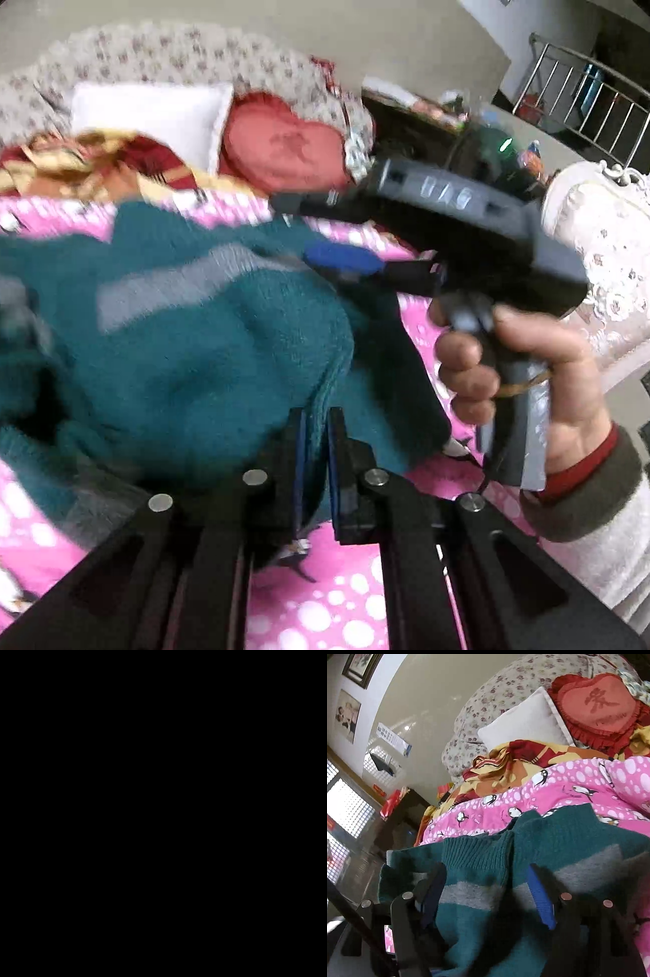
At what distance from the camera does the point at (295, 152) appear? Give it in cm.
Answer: roughly 69 cm
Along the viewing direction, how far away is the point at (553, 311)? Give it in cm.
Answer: roughly 12 cm
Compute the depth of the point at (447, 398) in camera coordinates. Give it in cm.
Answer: roughly 29 cm
